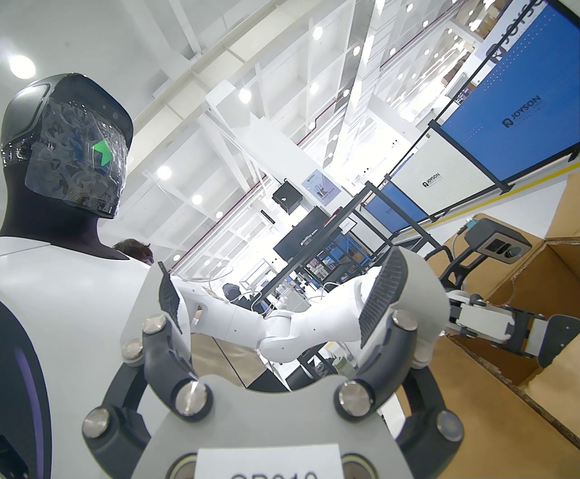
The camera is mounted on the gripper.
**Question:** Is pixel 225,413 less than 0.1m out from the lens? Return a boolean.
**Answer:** true

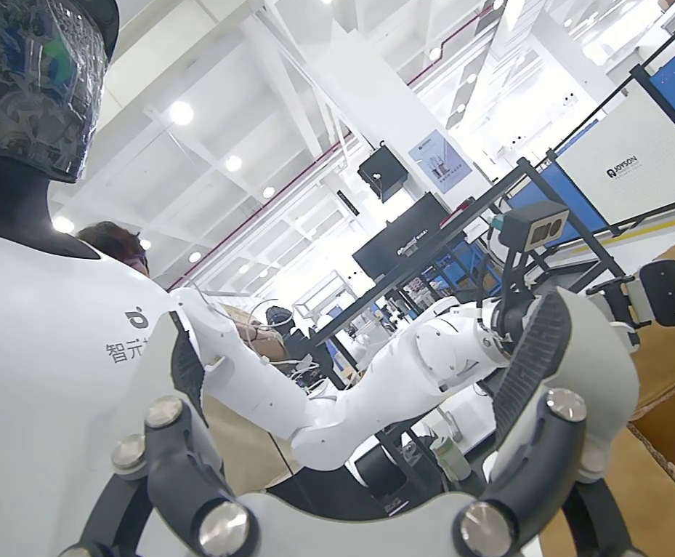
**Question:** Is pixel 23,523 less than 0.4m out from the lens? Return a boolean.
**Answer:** true

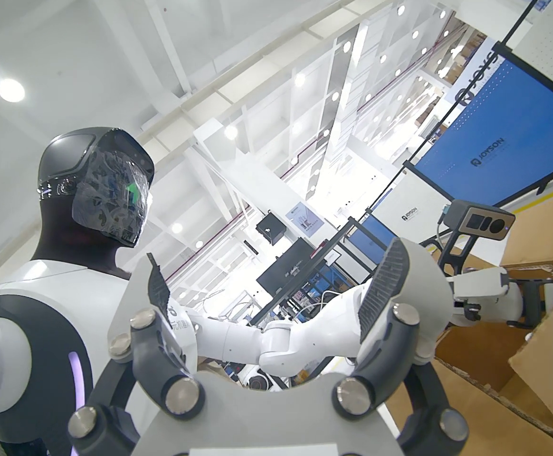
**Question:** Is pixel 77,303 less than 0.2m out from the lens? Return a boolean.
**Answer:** false

